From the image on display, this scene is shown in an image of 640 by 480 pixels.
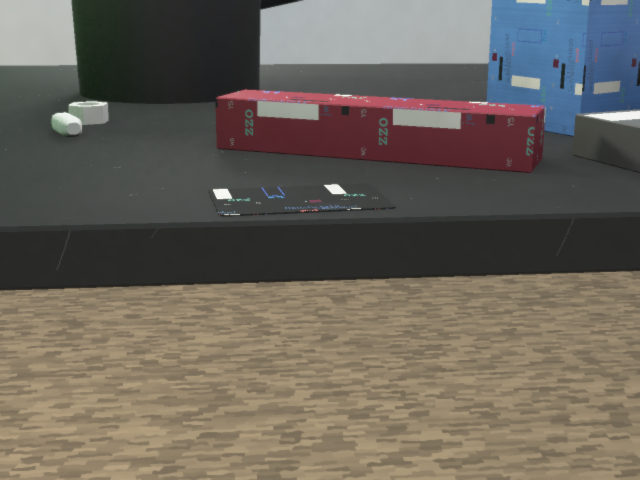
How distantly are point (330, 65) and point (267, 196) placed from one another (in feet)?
2.258

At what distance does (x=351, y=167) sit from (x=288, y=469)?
1545 mm

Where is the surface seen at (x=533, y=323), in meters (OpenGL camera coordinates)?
(0.637, -0.249, -2.845)

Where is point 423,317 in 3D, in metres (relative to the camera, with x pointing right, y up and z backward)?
(0.314, -0.235, -2.888)

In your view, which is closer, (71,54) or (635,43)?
(635,43)

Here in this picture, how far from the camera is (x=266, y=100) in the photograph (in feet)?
1.932

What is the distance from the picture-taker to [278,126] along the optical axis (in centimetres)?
59.0

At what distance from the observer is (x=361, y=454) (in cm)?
207.0

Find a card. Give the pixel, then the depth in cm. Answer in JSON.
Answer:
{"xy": [298, 199], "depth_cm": 47.4}

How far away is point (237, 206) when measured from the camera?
45.9 cm

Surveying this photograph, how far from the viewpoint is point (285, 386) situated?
2.405 meters

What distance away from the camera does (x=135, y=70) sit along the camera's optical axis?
2.633 feet

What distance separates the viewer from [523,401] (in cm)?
233.0

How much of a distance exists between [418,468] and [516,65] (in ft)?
4.771

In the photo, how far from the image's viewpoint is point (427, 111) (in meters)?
0.554

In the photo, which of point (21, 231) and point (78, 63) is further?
point (78, 63)

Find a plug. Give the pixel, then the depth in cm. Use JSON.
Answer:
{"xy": [66, 124], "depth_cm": 64.1}

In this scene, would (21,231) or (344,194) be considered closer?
(21,231)

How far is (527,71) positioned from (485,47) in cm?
297.2
